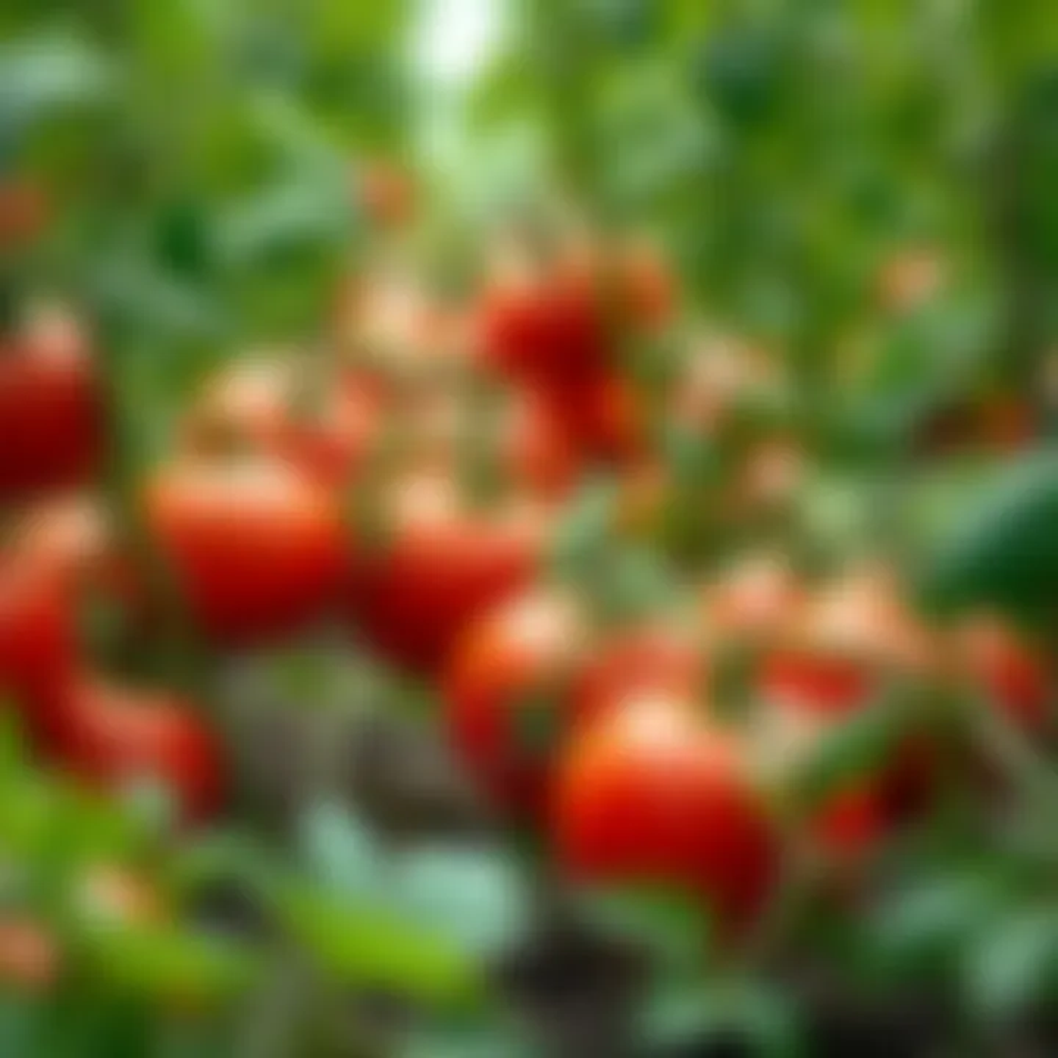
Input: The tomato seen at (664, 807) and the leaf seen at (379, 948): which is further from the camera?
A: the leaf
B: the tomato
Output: B
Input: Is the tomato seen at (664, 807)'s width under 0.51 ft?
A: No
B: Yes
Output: B
